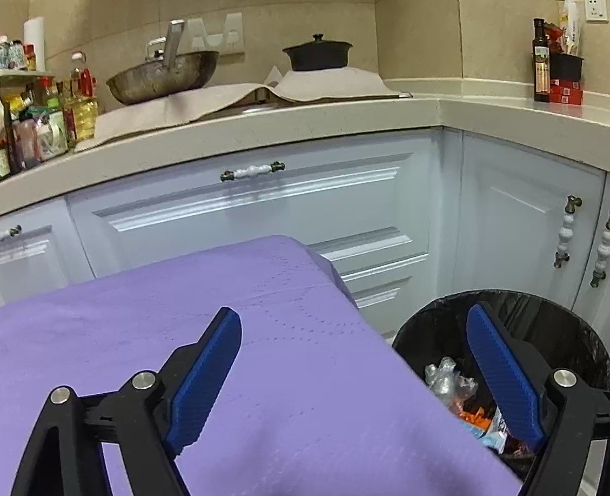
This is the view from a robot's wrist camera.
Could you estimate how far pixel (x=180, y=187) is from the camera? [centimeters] 58.4 centimeters.
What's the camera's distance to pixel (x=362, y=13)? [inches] 39.0 inches.
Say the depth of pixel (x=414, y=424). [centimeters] 20.0 centimeters.
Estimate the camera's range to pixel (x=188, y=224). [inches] 24.5 inches.
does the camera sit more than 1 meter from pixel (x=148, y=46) No.
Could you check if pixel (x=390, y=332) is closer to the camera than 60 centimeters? No.
